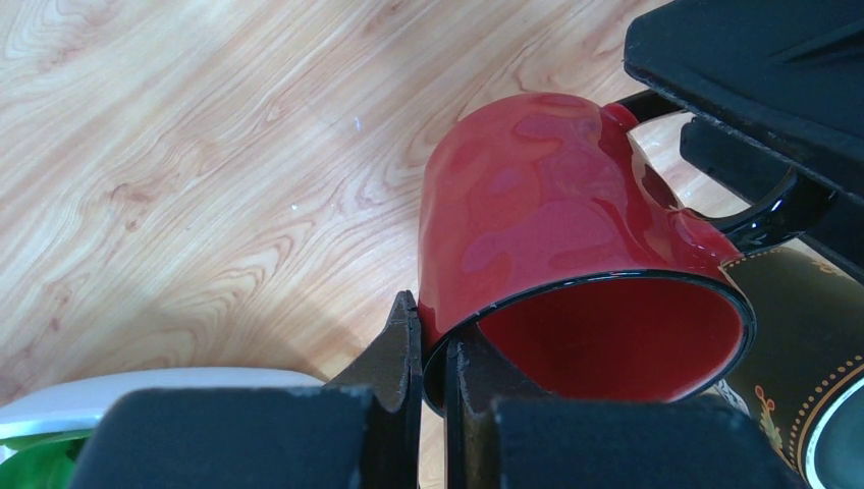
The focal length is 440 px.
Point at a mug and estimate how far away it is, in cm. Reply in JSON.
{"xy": [571, 260], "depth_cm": 9.5}
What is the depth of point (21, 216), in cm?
26.5
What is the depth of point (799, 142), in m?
0.076
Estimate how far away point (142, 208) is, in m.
0.266
